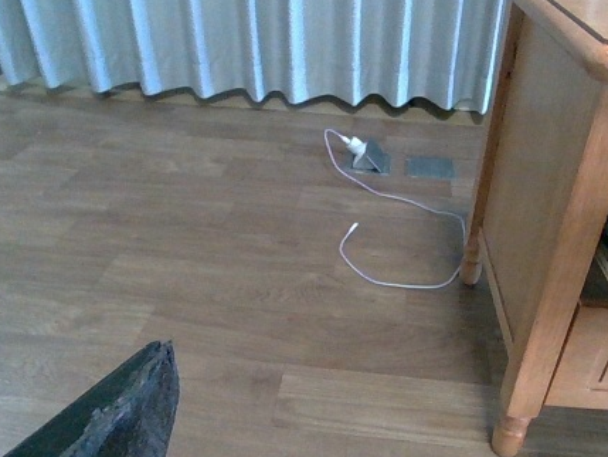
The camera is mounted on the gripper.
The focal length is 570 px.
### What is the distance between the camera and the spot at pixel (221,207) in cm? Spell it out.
One hundred twenty-five centimetres

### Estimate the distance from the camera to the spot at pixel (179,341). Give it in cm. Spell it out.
Eighty-nine centimetres

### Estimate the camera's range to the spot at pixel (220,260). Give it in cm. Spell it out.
One hundred seven centimetres

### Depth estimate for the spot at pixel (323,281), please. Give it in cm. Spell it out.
One hundred two centimetres

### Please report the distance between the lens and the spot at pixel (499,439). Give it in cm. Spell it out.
Sixty-eight centimetres

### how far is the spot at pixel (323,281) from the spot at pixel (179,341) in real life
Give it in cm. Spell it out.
Twenty-seven centimetres

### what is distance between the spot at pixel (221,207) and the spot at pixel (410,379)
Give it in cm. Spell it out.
Sixty-one centimetres

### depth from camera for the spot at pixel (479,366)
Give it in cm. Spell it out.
Eighty-three centimetres

